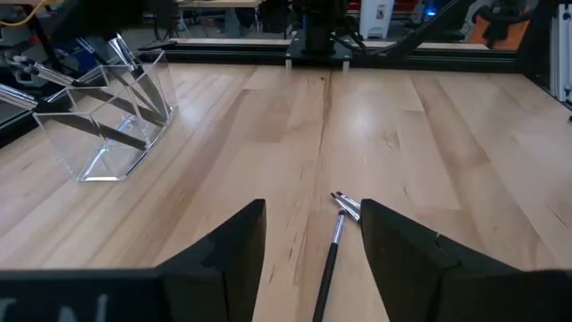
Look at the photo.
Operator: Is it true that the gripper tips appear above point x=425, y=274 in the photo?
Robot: yes
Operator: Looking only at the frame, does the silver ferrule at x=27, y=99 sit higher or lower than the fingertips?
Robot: higher
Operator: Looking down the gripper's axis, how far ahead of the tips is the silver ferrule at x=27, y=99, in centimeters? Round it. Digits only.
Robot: 16
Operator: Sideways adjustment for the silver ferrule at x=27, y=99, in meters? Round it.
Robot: 0.25 left
